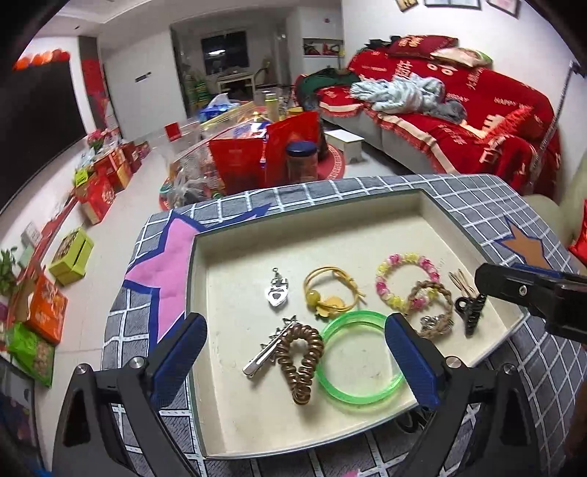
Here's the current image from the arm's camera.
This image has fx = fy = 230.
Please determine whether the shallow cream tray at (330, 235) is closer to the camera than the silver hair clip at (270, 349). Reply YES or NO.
NO.

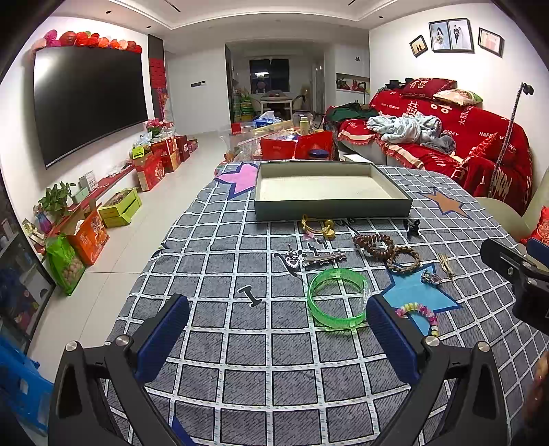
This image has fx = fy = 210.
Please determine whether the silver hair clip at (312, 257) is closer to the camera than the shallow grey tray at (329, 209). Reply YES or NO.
YES.

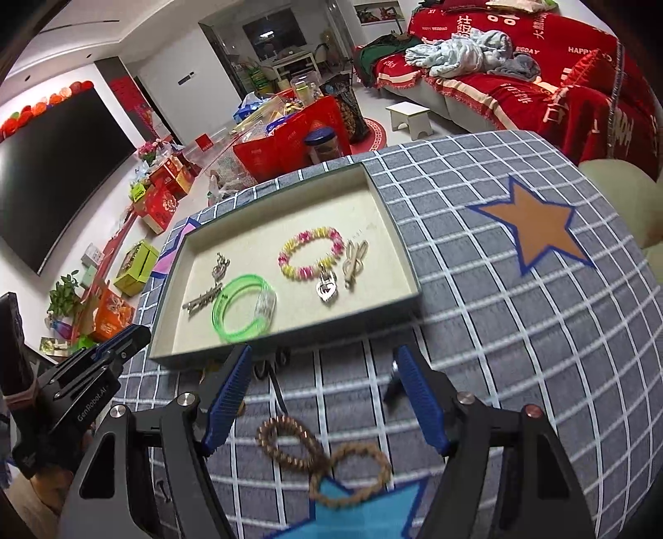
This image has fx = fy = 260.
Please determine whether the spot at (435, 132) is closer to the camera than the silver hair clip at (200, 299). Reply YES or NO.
NO.

